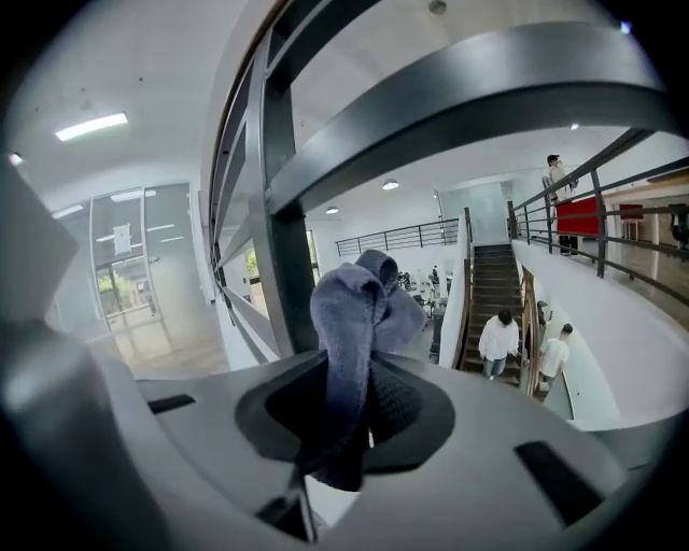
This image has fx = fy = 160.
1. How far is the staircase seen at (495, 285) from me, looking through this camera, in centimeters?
324.2 centimeters.
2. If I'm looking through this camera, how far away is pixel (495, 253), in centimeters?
378.9 centimeters.
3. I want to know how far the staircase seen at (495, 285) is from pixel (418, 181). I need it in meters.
4.393 meters.
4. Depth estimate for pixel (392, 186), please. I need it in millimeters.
4739 millimeters.
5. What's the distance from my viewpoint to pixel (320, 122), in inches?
117.8 inches.
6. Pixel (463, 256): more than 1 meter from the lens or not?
Yep.
